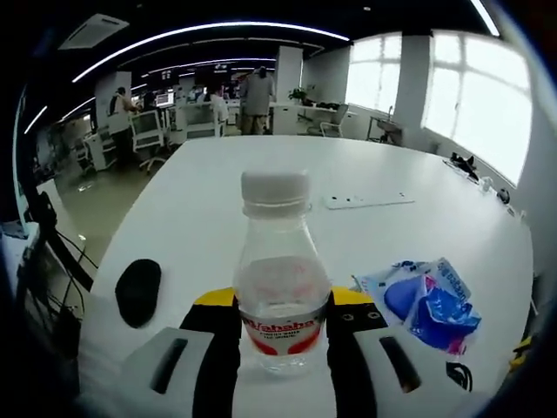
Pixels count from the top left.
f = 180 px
Of the two, point (353, 312) and point (275, 55), which one is farther back?

point (275, 55)

What distance is point (291, 291) from the camera at? No need to be exact. Write numbers in words.

seventy-seven millimetres

is point (226, 167) behind point (159, 191) depth-wise
(yes/no)

yes

Find the distance between point (226, 167) and point (190, 135). No need to be exact. Write numbers in words.

one thousand nine hundred seventy-four millimetres

